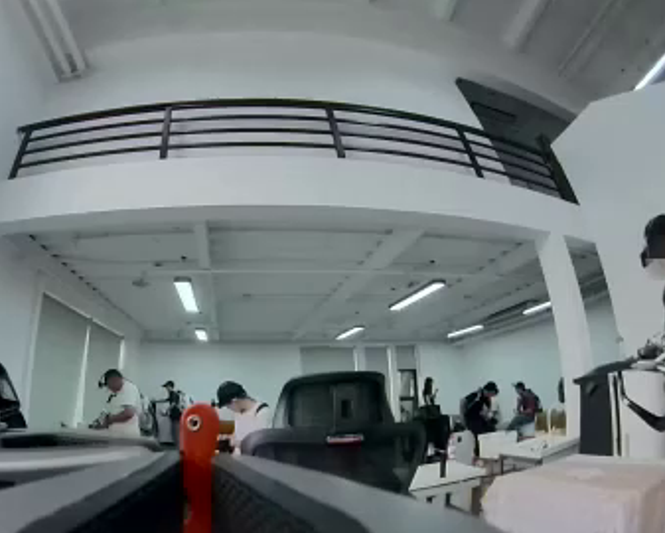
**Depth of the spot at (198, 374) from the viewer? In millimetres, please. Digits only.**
3952

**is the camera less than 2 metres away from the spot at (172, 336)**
no

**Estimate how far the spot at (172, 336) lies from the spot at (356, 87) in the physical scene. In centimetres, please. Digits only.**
411.6

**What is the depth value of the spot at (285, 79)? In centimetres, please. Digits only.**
293.2

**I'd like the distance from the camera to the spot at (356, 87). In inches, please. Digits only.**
126.4

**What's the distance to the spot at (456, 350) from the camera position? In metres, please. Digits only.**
5.513

